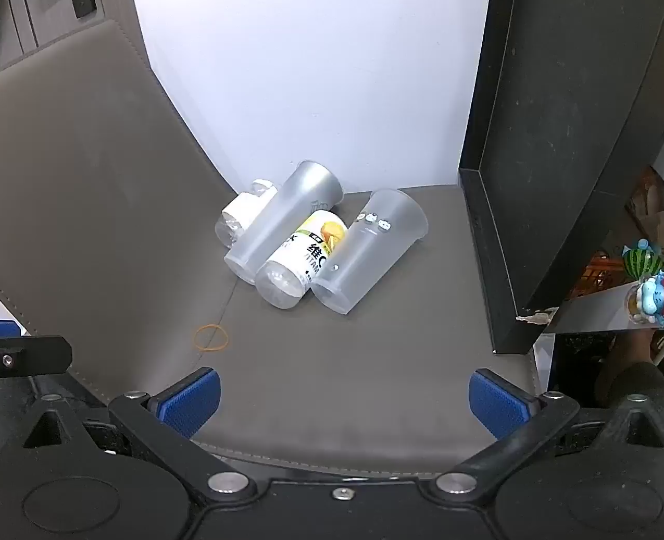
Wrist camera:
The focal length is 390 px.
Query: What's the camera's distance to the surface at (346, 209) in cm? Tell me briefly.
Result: Somewhere near 58.7 cm.
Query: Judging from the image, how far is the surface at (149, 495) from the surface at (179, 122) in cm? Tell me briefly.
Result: About 57.9 cm, straight-line.
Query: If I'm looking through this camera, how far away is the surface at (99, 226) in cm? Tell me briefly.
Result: 37.9 cm, roughly.
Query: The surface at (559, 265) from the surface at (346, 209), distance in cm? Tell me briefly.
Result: Around 37.4 cm, point to point.
